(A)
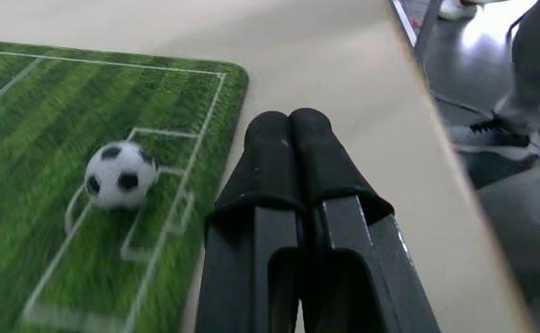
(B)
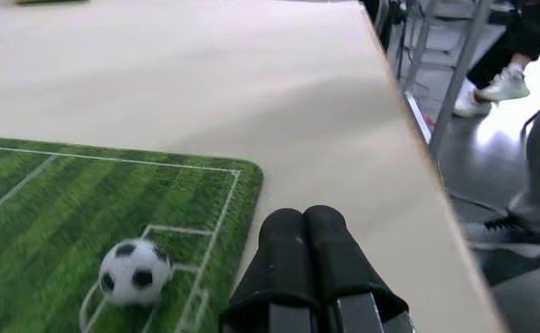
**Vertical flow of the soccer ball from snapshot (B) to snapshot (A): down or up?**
Up.

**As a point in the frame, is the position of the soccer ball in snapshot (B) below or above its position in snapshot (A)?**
Below.

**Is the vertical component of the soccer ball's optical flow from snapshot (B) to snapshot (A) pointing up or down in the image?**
Up.

